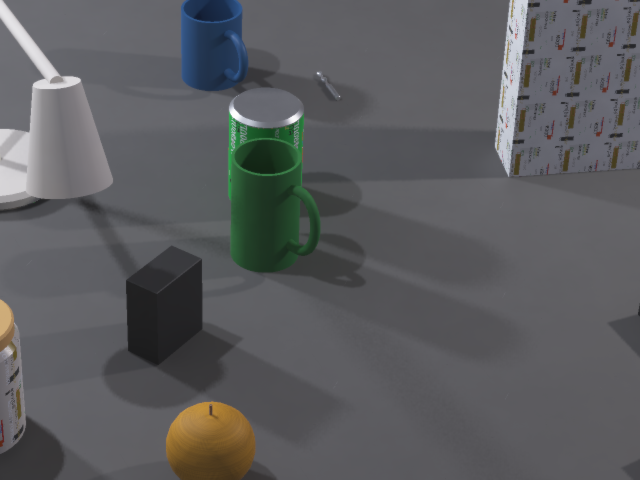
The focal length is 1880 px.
Prompt: how far away is point (x=24, y=183) from the mug at (x=212, y=44)
[A] 0.61 m
[B] 2.81 m
[C] 0.29 m
[D] 1.31 m
Response: C

Prompt: From where this photo was taken, how far away is the mug at (x=212, y=44)?
[A] 1.07 m
[B] 0.56 m
[C] 2.05 m
Response: C

Prompt: Going by depth from the camera, is the box at (x=164, y=304) the nearer one relative to point (x=310, y=134)?
[A] Yes
[B] No
Response: A

Prompt: From the camera, how far is point (x=24, y=183)?
[A] 1.89 m
[B] 0.99 m
Response: A

Prompt: Where along the depth axis is point (x=589, y=13), counting from the camera?
[A] 3.12 m
[B] 1.86 m
Response: B

Prompt: At what distance from the camera does point (x=518, y=385) appear?
[A] 0.94 m
[B] 1.68 m
Response: B

